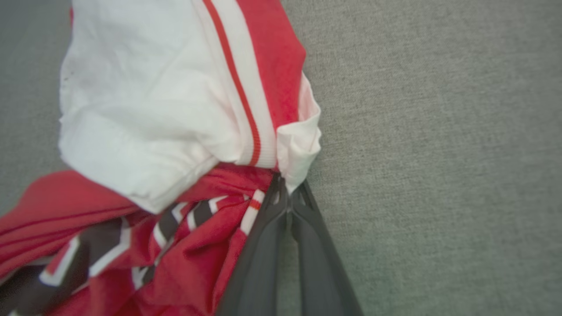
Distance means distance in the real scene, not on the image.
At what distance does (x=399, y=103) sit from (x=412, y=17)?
61mm

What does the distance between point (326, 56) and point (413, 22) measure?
0.179 ft

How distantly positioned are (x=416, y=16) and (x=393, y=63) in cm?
3.7

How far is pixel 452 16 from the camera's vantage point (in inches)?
4.77

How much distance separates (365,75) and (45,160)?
8.20 inches

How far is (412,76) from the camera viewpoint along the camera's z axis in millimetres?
113

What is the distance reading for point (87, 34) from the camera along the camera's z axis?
0.398ft

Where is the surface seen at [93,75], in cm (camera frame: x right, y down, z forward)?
(-10.6, -4.6, 11.9)

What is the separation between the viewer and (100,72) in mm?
117

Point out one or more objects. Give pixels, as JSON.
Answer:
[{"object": "crumpled red-and-white jersey garment", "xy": [153, 114]}]

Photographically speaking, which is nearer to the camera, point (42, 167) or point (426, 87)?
point (426, 87)

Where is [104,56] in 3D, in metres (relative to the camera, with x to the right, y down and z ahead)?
(-0.098, -0.056, 0.116)

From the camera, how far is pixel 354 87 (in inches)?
4.57

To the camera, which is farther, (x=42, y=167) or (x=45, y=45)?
(x=45, y=45)

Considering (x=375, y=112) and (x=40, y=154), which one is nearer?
(x=375, y=112)

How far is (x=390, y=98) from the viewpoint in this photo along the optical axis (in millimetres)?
110

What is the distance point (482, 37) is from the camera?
0.375 ft

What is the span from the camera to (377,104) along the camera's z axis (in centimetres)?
11.0
